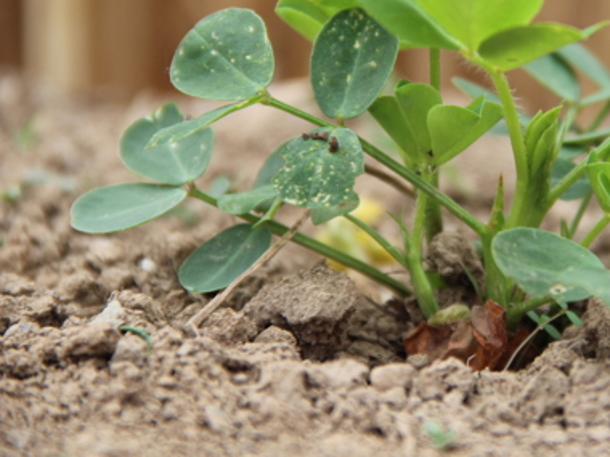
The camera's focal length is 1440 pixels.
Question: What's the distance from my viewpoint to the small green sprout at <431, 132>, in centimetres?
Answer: Its depth is about 27.9 centimetres.

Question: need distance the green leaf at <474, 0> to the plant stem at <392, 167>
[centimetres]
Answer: Just about 4.5 centimetres.

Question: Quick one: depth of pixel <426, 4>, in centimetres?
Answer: It's about 25.3 centimetres away.

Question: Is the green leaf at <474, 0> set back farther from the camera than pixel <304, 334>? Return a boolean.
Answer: False

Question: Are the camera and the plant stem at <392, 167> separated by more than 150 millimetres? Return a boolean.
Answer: True

